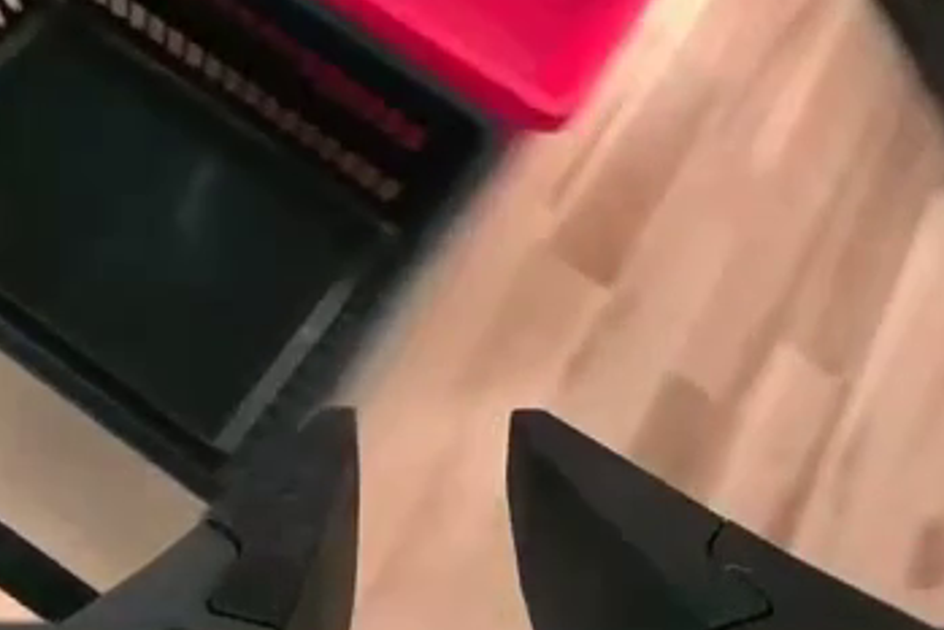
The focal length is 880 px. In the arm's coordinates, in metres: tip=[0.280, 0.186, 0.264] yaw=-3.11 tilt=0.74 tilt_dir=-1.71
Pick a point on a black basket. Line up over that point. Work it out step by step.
Black basket: at (120, 185)
Spot straight below the gripper: (298, 590)
Gap right in the image ≈ -0.064 m
Gap up in the image ≈ 0.099 m
Image right, in the arm's axes = (cos(yaw), sin(yaw)) = (cos(-3.11), sin(-3.11)) = (-1.000, -0.032)
Image up, in the arm's axes = (-sin(yaw), cos(yaw)) = (0.032, -1.000)
Move = gap right × image right + gap up × image up = -0.064 × (-1.000, -0.032) + 0.099 × (0.032, -1.000) = (0.067, -0.097) m
Target = tip + move = (0.280, 0.186) + (0.067, -0.097) = (0.347, 0.089) m
Distance to move = √(0.067² + (-0.097)²) = 0.118 m
Lined up before the move (within 0.02 m)? 0.118 ≥ 0.02, so no
